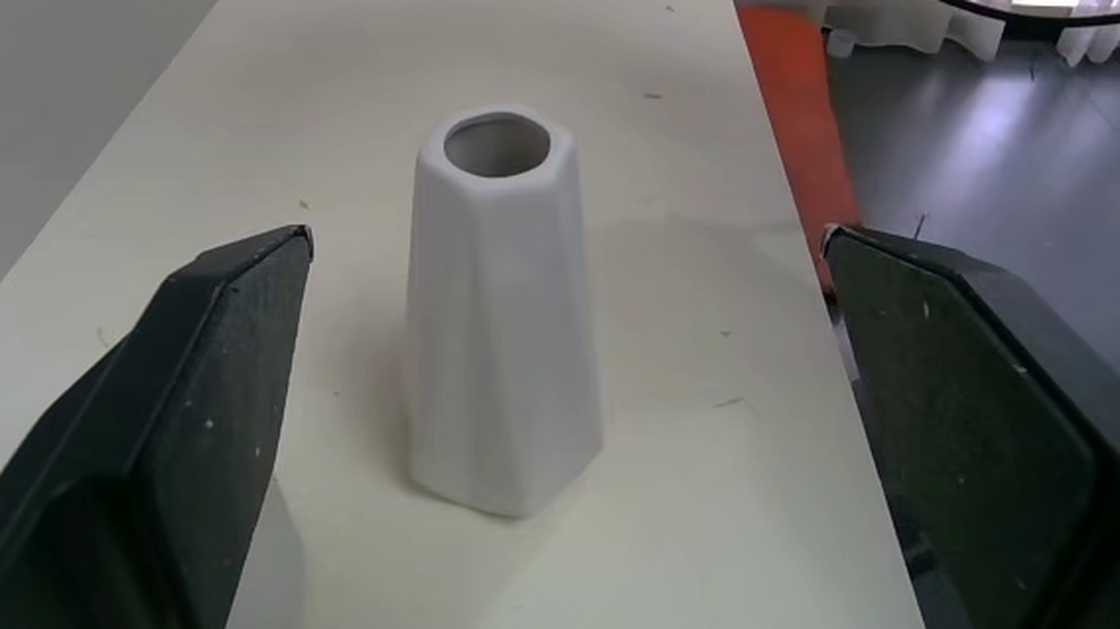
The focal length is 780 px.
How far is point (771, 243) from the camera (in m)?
0.37
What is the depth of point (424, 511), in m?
0.28
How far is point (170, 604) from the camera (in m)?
0.07
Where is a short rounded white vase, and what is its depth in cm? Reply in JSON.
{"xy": [501, 383], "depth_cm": 23.1}
